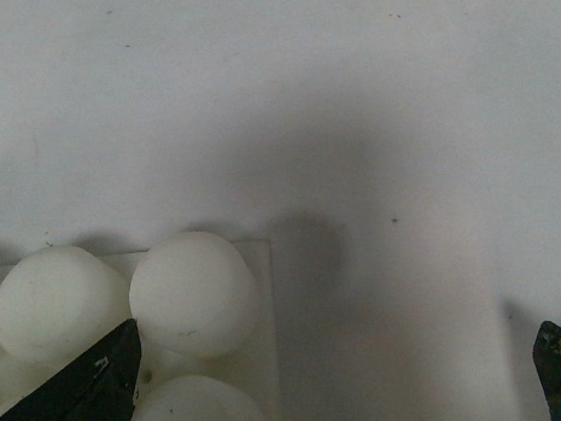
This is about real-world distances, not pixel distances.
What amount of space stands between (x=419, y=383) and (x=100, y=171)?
0.320ft

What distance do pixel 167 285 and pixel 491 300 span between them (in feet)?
0.231

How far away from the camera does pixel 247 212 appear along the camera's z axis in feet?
0.399

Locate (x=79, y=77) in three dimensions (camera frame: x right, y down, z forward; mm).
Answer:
(-60, -40, 145)

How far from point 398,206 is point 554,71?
0.184 ft

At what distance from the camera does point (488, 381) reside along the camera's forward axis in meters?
0.097

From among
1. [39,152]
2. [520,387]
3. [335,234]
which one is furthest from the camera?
[39,152]

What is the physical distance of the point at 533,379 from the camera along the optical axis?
0.312 ft

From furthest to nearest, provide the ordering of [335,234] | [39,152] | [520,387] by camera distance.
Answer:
[39,152] > [335,234] > [520,387]

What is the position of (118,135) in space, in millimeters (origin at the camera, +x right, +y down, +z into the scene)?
(-45, -21, 136)

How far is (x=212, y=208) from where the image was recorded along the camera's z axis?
4.86 inches

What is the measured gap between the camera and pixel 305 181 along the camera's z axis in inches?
4.82

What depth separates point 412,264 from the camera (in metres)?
0.111

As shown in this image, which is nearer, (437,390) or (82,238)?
(437,390)

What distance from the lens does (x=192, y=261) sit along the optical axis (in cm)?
9.8

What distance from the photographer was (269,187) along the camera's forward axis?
12.3 centimetres

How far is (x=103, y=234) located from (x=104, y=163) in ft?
0.070

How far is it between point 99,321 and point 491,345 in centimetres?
8.5

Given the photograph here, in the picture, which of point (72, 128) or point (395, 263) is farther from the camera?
point (72, 128)

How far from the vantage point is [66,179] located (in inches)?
5.23

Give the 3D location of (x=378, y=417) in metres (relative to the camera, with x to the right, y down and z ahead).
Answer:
(0.021, 0.044, 0.100)

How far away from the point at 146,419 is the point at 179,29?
0.364ft

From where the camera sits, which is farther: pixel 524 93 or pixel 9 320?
pixel 524 93
